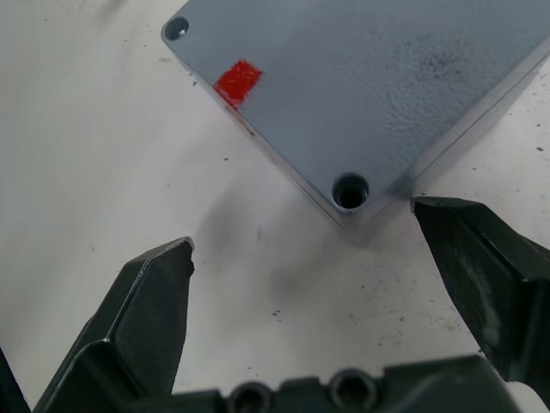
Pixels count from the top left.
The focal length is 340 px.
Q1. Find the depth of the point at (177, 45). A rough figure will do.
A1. Maybe 4 inches.

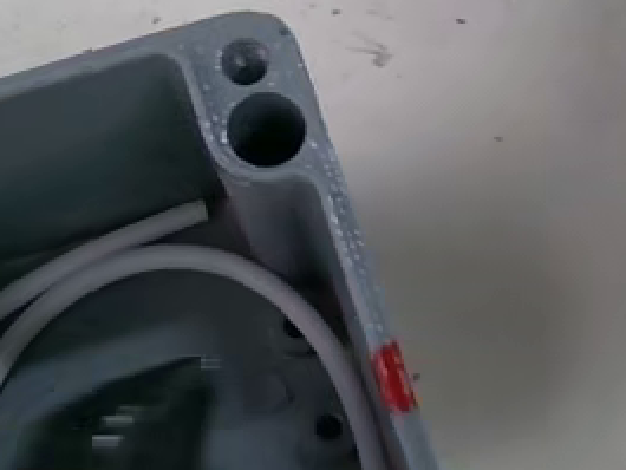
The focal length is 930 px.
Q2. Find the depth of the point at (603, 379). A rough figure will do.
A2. Maybe 5 inches.

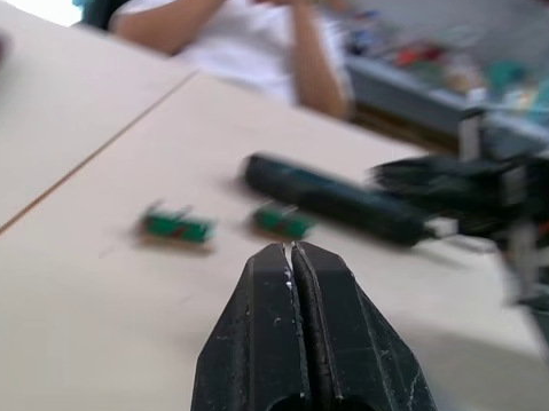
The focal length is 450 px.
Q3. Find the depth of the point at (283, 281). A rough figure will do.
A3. Maybe 3 inches.

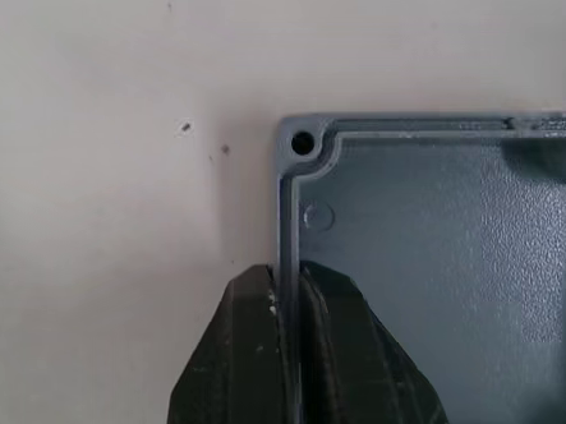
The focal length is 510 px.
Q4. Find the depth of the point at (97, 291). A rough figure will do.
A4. Maybe 4 inches.

